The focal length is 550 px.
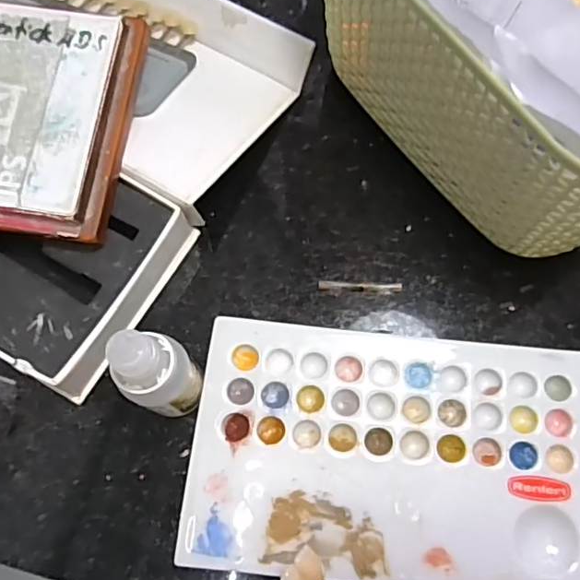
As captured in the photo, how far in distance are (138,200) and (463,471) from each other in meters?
0.166

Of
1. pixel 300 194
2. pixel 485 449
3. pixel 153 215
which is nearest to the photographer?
pixel 485 449

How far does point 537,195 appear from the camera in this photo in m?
0.183

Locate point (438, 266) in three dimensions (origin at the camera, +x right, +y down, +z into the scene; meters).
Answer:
(0.065, -0.010, 0.238)

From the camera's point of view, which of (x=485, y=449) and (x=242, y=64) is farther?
(x=242, y=64)

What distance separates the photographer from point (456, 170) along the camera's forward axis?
0.217 meters

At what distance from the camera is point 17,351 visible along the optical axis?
0.684 ft

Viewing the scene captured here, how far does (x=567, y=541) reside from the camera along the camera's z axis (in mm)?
190

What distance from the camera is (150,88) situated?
247mm

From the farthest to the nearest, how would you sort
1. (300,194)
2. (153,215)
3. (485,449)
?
(300,194)
(153,215)
(485,449)

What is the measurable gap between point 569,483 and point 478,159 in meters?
0.126

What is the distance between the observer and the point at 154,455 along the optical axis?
0.216m

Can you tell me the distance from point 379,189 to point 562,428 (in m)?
0.127

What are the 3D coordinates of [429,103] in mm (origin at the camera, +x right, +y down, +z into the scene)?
(52, -69, 207)

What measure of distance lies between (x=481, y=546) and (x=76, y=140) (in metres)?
0.213

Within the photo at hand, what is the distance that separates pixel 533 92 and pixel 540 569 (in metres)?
0.162

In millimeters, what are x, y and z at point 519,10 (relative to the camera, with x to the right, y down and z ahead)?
(78, -94, 189)

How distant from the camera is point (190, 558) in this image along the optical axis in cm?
19.2

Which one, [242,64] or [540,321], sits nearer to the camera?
[540,321]

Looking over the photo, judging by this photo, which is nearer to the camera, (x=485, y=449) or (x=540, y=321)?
(x=485, y=449)

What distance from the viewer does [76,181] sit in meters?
0.211

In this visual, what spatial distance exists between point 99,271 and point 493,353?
0.521ft

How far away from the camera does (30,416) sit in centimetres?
22.2
